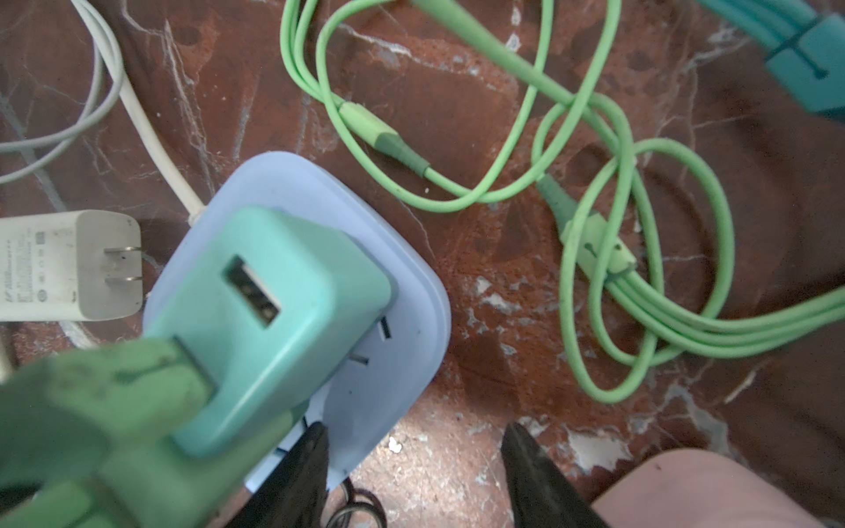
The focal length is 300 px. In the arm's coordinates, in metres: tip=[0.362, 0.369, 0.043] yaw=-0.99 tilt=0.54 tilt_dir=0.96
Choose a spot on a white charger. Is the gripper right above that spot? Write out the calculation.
White charger: at (68, 255)
Going straight down, the gripper lands at: (424, 396)
Gap right in the picture ≈ -0.148 m
Gap up in the picture ≈ 0.055 m
Picture right, in the arm's axes = (cos(yaw), sin(yaw)) = (cos(-0.99), sin(-0.99)) = (0.549, -0.836)
Picture up, in the arm's axes = (-sin(yaw), cos(yaw)) = (0.836, 0.549)
Move = gap right × picture right + gap up × picture up = -0.148 × (0.549, -0.836) + 0.055 × (0.836, 0.549) = (-0.035, 0.154) m
Target = tip + move = (0.362, 0.369) + (-0.035, 0.154) = (0.327, 0.523) m
Length of the move = √((-0.035)² + 0.154²) = 0.158 m
Lined up (within 0.02 m)? 0.158 ≥ 0.02, so no
